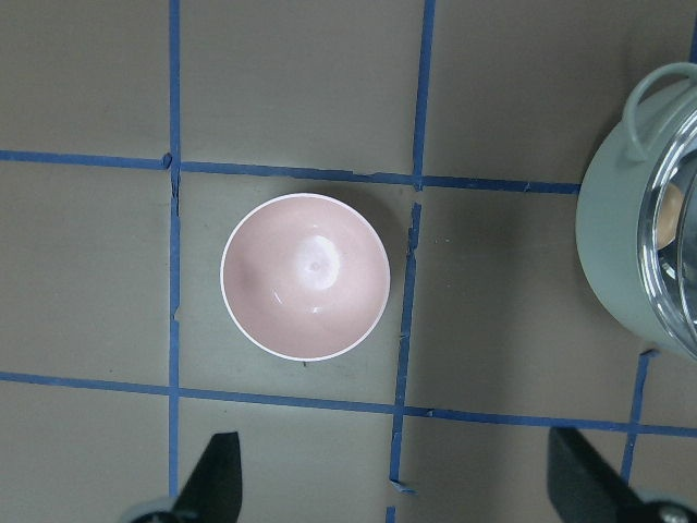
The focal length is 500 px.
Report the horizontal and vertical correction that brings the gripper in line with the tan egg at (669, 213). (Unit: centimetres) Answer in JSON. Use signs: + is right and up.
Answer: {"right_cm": 22.0, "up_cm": 7.2}
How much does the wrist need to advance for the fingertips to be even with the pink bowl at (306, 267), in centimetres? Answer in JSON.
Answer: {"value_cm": 34.6}
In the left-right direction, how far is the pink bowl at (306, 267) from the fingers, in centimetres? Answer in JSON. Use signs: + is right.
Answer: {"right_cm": -5.8}
